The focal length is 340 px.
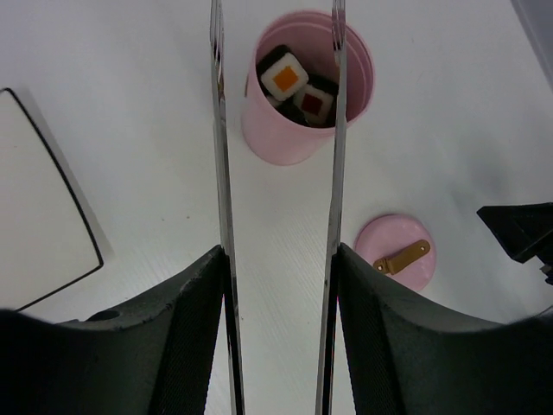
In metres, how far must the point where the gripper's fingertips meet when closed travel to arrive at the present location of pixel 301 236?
0.278

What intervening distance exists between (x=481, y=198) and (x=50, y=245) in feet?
1.803

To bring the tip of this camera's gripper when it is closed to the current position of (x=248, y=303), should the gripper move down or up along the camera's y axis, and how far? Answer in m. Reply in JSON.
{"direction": "down", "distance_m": 0.096}

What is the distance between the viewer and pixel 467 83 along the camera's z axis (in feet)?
1.571

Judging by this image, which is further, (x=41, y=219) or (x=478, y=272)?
(x=478, y=272)

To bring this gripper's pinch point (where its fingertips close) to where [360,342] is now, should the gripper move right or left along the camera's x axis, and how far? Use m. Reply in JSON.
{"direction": "right", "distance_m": 0.025}

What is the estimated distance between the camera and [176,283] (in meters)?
0.100

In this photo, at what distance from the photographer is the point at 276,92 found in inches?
13.40

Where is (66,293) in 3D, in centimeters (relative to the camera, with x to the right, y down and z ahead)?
(-24.1, 9.5, 37.6)

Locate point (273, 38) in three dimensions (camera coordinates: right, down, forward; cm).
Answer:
(-0.7, -15.2, 30.0)

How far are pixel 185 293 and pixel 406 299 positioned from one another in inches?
2.28

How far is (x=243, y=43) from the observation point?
0.425 m

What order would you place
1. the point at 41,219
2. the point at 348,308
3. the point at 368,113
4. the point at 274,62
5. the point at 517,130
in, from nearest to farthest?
the point at 348,308 < the point at 274,62 < the point at 41,219 < the point at 368,113 < the point at 517,130

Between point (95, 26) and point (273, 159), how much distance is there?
0.262 meters

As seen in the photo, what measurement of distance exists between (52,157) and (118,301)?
17.7 centimetres

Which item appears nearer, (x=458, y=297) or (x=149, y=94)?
(x=149, y=94)

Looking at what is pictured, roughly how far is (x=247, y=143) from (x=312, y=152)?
3.30 inches

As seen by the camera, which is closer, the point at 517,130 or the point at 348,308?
the point at 348,308

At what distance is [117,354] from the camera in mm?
52

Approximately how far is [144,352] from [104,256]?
370 millimetres

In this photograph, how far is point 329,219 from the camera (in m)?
0.433

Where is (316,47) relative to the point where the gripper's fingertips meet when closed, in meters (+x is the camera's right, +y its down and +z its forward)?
(0.036, -0.173, 0.174)

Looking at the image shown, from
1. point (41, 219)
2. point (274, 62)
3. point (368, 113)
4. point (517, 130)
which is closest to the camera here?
point (274, 62)

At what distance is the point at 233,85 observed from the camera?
1.377ft

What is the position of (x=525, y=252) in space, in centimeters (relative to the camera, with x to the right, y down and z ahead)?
(23.5, 4.2, 32.2)

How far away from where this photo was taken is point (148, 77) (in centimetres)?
40.2

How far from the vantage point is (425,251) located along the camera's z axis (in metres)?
0.426
